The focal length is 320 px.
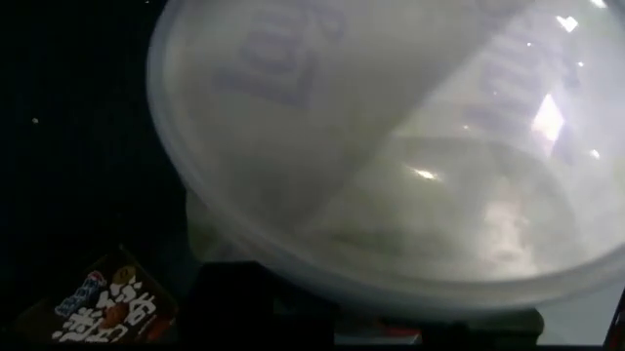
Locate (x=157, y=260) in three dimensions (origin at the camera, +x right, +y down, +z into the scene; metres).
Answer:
(-0.197, 0.104, 0.407)

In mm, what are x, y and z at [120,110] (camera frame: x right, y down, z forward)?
(-179, -62, 299)

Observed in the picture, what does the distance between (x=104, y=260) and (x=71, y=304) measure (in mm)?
42

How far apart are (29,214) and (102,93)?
122mm

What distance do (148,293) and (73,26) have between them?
0.243 metres

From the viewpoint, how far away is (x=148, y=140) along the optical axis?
33.1cm

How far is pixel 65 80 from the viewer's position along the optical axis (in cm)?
25.8

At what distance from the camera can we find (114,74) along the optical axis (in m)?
0.282

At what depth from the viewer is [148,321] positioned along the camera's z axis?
0.335 m

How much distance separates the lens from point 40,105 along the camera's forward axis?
0.828ft

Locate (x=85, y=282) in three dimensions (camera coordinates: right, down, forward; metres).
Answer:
(-0.186, 0.085, 0.262)

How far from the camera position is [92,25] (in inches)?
10.03

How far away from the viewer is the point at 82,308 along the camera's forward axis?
0.888ft

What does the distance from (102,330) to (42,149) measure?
0.169 m

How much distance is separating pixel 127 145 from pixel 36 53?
10.2cm

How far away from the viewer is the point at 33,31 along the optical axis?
0.758ft

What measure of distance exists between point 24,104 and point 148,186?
0.436 feet

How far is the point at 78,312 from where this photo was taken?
269 mm
